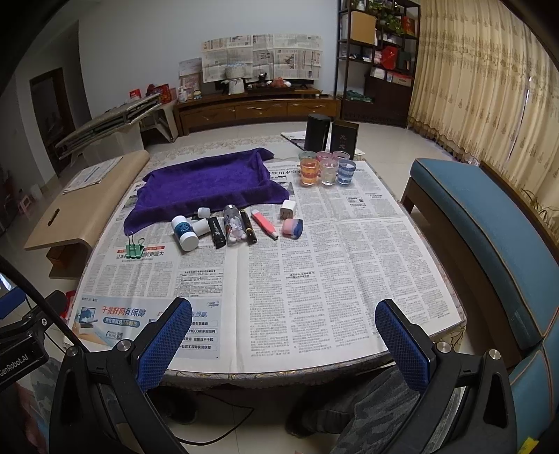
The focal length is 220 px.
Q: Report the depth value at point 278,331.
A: about 27.6 cm
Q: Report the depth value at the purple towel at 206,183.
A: about 51.6 cm
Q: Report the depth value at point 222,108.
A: about 185.5 cm
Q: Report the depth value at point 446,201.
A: about 66.4 cm
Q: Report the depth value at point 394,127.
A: about 226.8 cm
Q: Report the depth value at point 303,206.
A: about 45.5 cm
